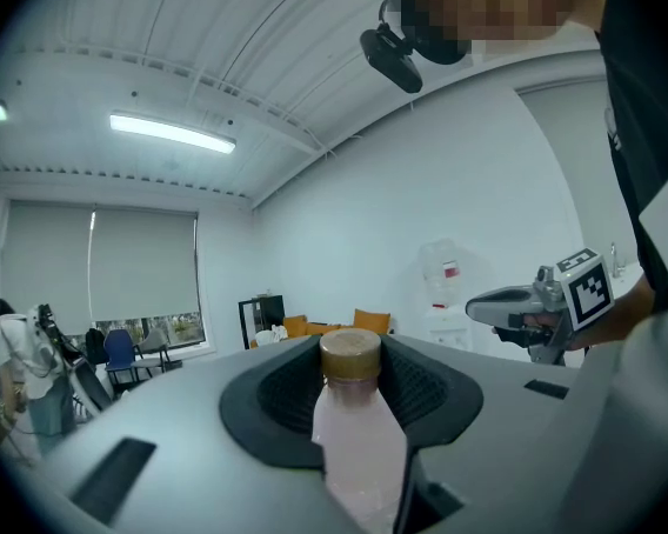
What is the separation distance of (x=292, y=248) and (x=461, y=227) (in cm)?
231.3

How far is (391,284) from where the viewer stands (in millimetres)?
1717

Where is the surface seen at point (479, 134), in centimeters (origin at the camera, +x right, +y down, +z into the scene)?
(127.1, -114.5, 101.3)

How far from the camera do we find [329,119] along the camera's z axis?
170.9 cm

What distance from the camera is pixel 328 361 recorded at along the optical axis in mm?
81

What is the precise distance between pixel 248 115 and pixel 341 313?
2412 millimetres

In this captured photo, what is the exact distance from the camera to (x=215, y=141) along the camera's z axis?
1317mm

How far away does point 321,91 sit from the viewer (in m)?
1.302

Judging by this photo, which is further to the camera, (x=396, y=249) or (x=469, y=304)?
(x=396, y=249)

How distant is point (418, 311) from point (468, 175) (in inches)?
51.16

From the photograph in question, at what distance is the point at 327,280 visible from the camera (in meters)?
2.296

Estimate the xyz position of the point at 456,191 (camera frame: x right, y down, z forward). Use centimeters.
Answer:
(105.4, -63.9, 123.4)

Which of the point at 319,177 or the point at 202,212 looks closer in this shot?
the point at 319,177

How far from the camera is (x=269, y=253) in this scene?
3261 mm

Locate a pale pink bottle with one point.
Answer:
[354, 436]

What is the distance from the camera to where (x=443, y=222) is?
4.392 feet

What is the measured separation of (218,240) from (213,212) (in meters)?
0.570

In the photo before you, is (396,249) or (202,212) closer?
(396,249)
